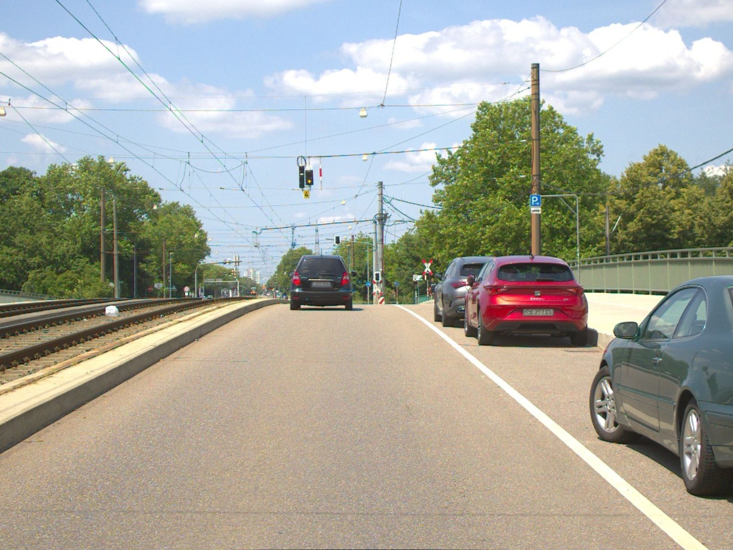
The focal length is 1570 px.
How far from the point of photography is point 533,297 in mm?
24783

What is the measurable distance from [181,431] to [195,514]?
402cm

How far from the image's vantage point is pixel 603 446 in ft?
40.4

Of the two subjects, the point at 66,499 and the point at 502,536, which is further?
the point at 66,499

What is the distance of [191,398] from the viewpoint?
15946 millimetres

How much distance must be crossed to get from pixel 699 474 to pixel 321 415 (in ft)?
17.4

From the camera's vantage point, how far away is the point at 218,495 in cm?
968

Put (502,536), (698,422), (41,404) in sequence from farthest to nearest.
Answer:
(41,404), (698,422), (502,536)

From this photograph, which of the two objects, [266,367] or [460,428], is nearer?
[460,428]

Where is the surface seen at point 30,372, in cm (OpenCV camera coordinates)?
(-371, 107, 1729)

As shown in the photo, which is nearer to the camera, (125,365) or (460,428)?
(460,428)

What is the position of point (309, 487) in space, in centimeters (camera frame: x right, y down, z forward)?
(-37, 135, 1003)

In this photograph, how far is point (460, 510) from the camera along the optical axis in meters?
9.27

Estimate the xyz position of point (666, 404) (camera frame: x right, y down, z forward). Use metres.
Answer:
(2.07, 0.88, 10.85)

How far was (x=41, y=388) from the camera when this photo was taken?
580 inches

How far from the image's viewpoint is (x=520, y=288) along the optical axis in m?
24.8

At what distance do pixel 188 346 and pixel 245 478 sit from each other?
12965 mm

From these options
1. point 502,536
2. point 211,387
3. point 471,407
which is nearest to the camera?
point 502,536

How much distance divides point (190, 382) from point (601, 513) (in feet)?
30.5

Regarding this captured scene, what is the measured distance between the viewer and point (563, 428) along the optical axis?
13.5 m

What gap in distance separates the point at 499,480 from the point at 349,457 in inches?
56.1

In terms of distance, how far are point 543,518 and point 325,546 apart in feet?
4.96

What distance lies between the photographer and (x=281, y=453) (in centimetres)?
1178
